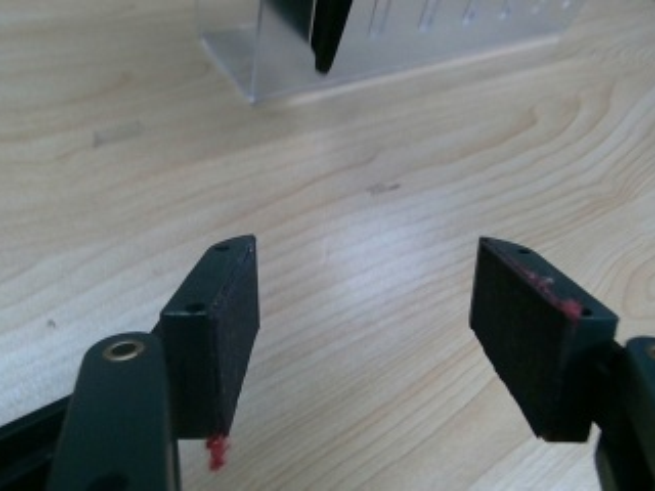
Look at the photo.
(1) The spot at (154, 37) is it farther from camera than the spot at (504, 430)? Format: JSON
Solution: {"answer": true}
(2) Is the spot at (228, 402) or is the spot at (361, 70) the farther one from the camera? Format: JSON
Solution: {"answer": "spot at (361, 70)"}
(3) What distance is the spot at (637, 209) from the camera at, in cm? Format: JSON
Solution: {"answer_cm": 25.7}
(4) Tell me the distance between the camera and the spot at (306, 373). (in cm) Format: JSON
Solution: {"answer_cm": 15.9}
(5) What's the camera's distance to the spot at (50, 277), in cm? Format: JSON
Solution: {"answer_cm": 15.5}
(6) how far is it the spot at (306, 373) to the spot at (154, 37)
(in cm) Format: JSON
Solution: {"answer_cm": 20.3}
